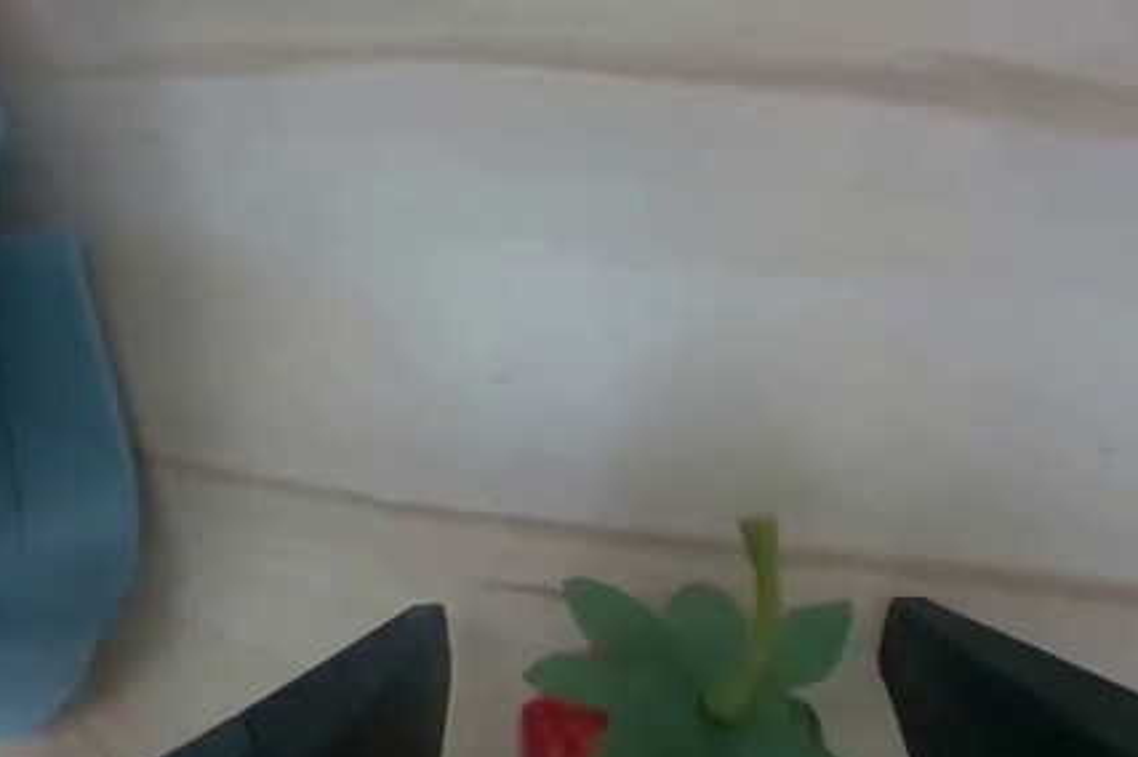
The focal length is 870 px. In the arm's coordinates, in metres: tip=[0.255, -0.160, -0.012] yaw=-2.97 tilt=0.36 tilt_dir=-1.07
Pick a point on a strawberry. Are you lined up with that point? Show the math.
Strawberry: pixel (672, 755)
Going straight down, the gripper lands at: (673, 633)
Offset right in the image ≈ 0.001 m
Offset up in the image ≈ -0.008 m
Image right, in the arm's axes = (cos(yaw), sin(yaw)) = (cos(-2.97), sin(-2.97)) = (-0.985, -0.171)
Image up, in the arm's axes = (-sin(yaw), cos(yaw)) = (0.171, -0.985)
Move = offset right × image right + offset up × image up = 0.001 × (-0.985, -0.171) + (-0.008) × (0.171, -0.985) = (-0.002, 0.008) m
New position = tip + move = (0.255, -0.160) + (-0.002, 0.008) = (0.253, -0.152) m
Length of the move = √((-0.002)² + 0.008²) = 0.008 m
Lined up (within 0.02 m)? 0.008 < 0.02, so yes
